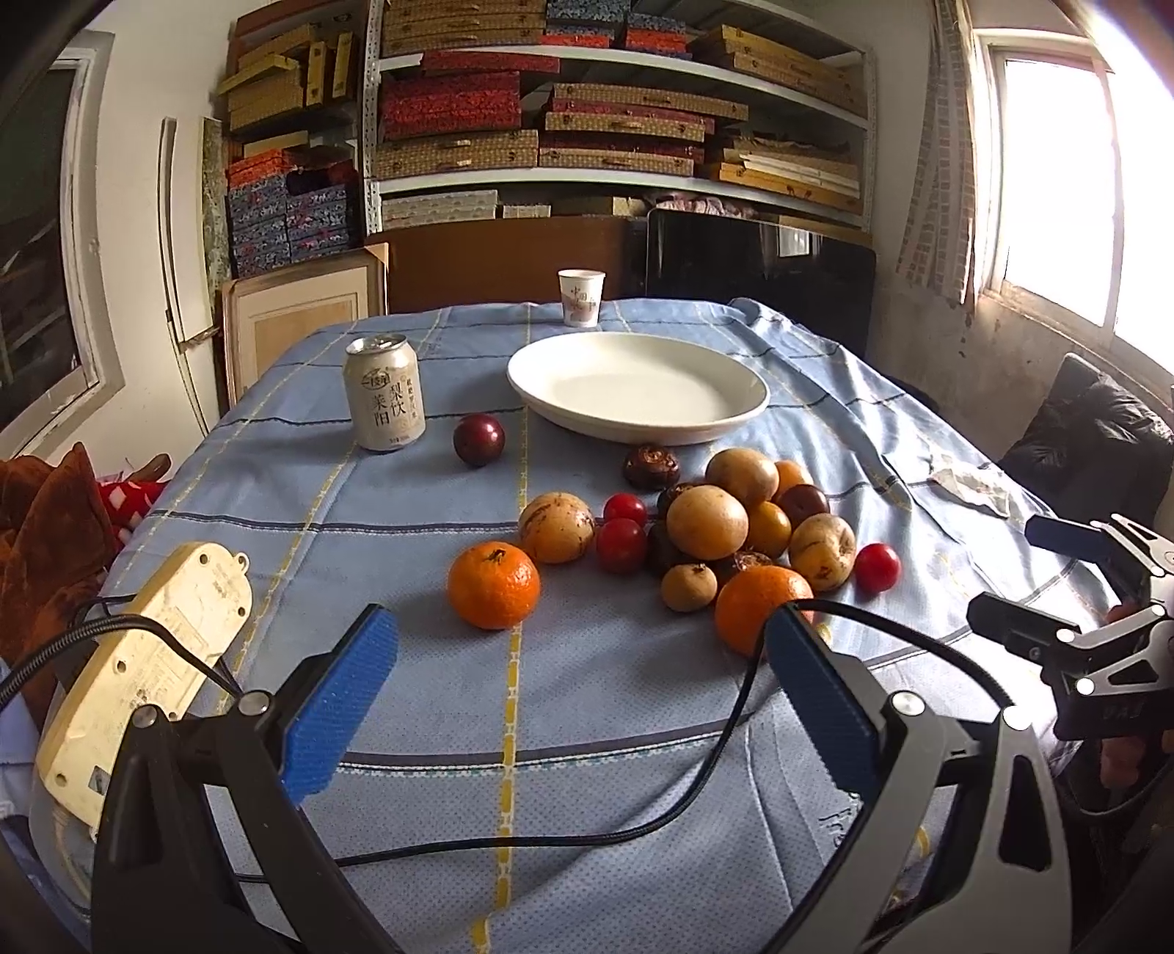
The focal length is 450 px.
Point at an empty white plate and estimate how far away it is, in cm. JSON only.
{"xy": [639, 425], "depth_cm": 32.9}
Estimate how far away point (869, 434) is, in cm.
39.1
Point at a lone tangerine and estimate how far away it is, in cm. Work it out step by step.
Position in the image: (493, 585)
Edge pixels: (446, 585), (541, 585)
Span in the image = 541 - 446 = 95 px
Real span ≈ 4.7 cm
Distance from the camera = focal length × real span / span in the image = 450 × 4.7 / 95 = 22.3 cm
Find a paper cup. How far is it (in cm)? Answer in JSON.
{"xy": [580, 295], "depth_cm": 65.0}
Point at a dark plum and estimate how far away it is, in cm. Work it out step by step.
Position in the image: (478, 439)
Edge pixels: (468, 415), (489, 463)
Span in the image = √((489 - 468)² + (463 - 415)²) = 52 px
Real span ≈ 4.1 cm
Distance from the camera = focal length × real span / span in the image = 450 × 4.1 / 52 = 35.5 cm
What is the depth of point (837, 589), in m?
0.231
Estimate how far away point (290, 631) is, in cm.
20.5
